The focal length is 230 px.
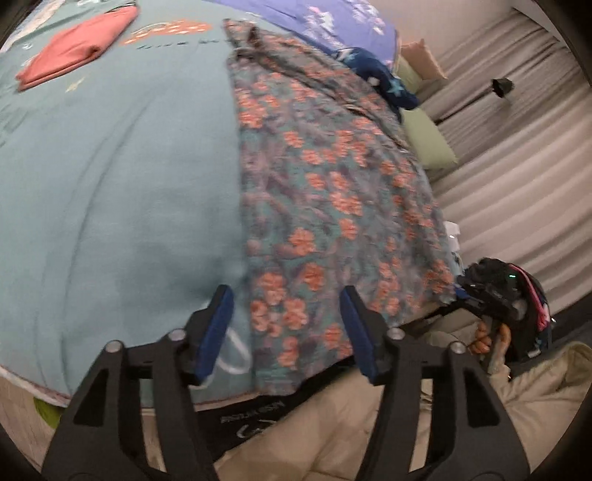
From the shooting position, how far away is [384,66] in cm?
43.1

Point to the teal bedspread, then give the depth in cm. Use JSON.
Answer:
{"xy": [130, 167], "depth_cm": 10.9}

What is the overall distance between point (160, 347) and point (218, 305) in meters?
0.03

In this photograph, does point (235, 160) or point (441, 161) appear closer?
point (235, 160)

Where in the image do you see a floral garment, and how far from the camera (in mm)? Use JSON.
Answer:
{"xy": [326, 178], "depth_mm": 188}

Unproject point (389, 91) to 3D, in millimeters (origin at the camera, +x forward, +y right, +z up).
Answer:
(453, 260, 362)

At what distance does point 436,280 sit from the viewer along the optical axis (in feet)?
0.87

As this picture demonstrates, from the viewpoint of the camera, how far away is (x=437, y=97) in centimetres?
120.2

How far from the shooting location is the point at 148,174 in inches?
4.48

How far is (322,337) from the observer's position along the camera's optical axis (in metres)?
0.13

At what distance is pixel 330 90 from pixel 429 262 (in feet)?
0.96

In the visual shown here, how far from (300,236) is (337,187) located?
0.07 metres

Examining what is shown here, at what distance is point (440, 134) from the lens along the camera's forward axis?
110.6 cm

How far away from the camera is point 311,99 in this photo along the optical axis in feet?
0.76

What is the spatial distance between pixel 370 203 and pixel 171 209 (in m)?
0.18

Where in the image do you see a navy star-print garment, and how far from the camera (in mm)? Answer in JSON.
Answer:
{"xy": [385, 78], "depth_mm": 427}

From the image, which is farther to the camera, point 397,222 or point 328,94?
point 328,94

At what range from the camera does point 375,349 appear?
0.222 ft

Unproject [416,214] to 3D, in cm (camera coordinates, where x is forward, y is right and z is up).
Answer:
(27.2, 17.6, 2.7)

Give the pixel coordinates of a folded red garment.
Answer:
[78,44]

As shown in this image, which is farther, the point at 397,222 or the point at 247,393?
the point at 397,222
